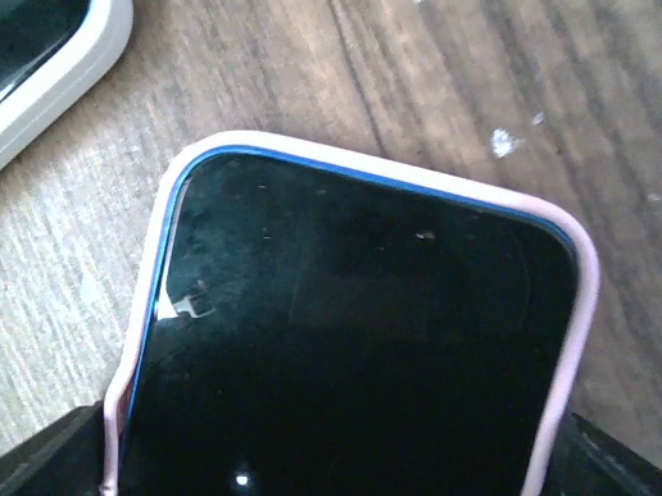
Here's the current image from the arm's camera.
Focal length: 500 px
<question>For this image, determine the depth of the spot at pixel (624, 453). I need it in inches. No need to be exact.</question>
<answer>Roughly 3 inches.</answer>
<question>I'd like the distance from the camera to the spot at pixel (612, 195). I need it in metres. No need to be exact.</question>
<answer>0.09 metres from the camera.</answer>
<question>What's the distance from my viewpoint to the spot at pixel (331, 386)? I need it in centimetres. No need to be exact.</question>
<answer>Looks like 9 centimetres.</answer>
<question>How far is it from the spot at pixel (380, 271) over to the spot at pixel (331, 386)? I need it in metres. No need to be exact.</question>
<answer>They're about 0.02 metres apart.</answer>
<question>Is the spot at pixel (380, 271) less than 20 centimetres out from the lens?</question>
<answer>yes</answer>
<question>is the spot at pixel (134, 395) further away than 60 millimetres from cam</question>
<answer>yes</answer>
